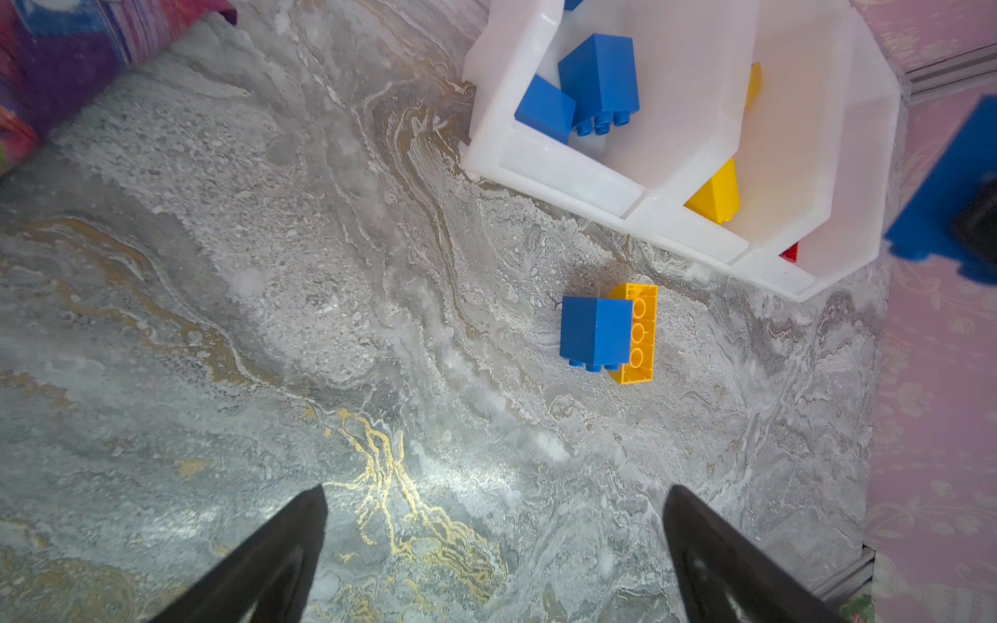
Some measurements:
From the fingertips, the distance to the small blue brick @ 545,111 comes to 18.6 centimeters.
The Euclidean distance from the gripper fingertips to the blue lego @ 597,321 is 13.6 centimeters.
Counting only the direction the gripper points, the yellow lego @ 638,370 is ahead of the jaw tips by 14.0 centimeters.
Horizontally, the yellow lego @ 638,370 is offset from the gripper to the right.
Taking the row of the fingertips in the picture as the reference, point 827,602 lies below it.
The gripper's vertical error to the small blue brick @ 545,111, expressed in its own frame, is 9.1 centimeters up.
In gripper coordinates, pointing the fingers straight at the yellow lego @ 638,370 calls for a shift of 10.3 centimeters right and 6.3 centimeters down.
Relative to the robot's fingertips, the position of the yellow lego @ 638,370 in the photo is higher.
